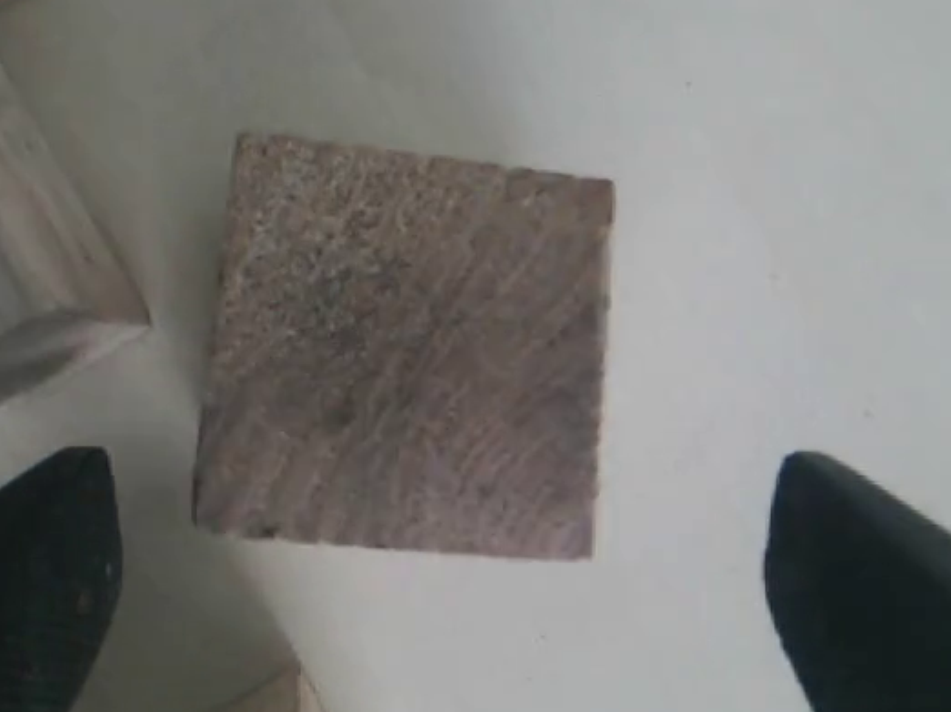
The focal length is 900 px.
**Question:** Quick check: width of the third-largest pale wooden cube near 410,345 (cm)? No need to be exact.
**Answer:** About 5cm across.

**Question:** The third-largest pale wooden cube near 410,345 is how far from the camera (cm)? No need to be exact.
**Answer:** Looks like 11cm.

